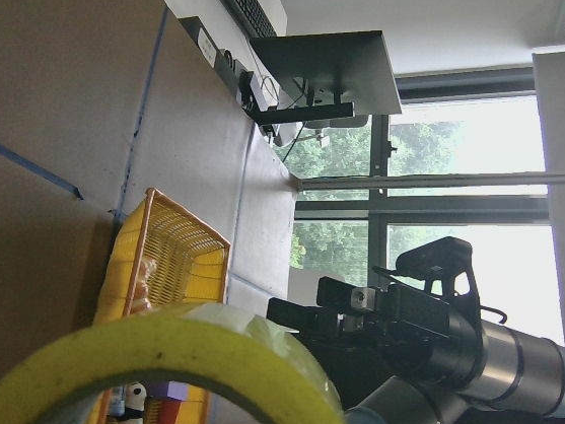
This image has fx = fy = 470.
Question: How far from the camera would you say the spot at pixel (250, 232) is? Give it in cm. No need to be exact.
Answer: 121 cm

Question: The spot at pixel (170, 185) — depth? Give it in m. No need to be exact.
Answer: 0.87 m

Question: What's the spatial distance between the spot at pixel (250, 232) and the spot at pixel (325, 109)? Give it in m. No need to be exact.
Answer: 0.42 m

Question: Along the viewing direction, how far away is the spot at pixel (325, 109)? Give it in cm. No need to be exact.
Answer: 133 cm

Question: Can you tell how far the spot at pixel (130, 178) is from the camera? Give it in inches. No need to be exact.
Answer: 30 in

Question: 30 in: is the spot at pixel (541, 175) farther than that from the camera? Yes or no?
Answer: Yes

